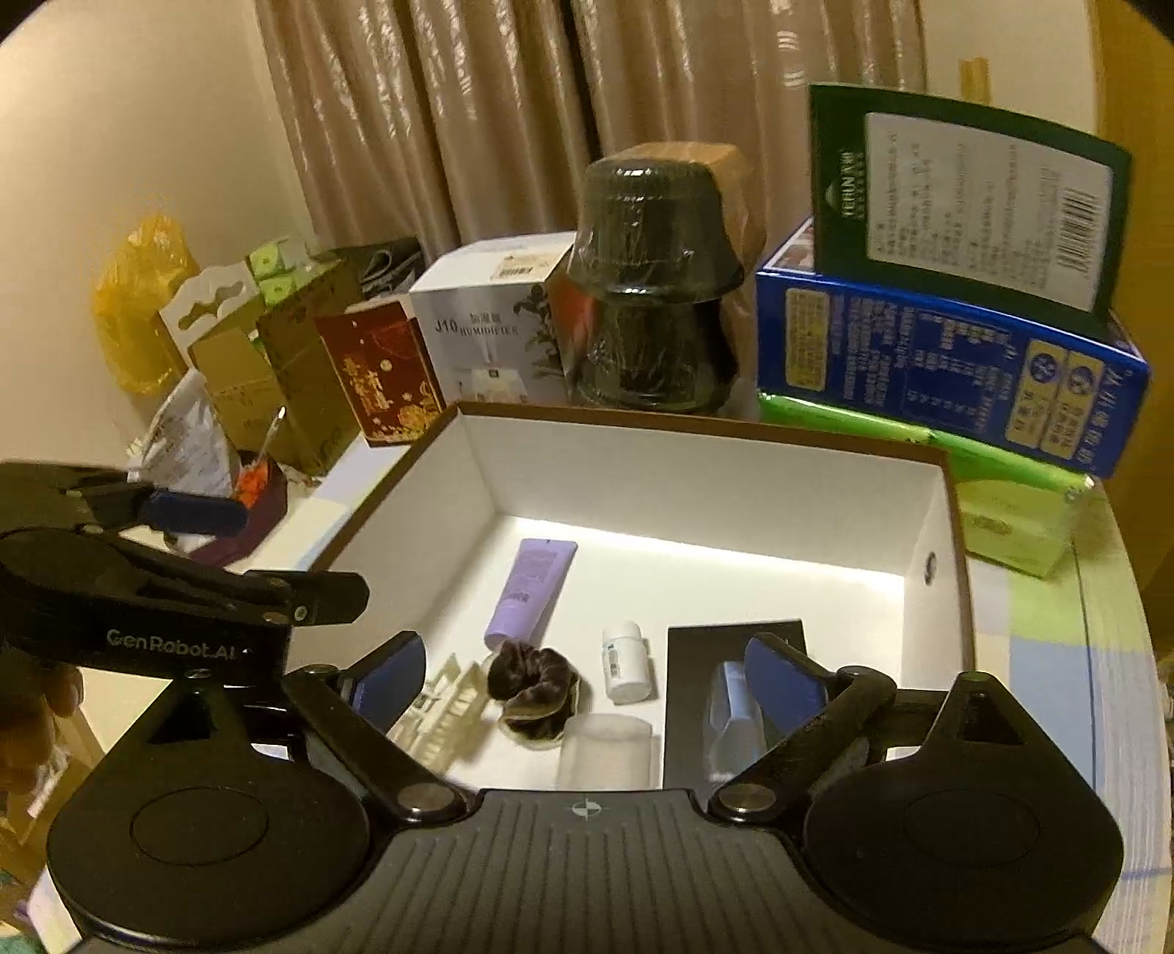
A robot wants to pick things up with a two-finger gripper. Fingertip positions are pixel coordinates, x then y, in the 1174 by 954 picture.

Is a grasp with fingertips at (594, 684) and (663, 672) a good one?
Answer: Yes

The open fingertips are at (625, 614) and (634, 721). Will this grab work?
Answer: Yes

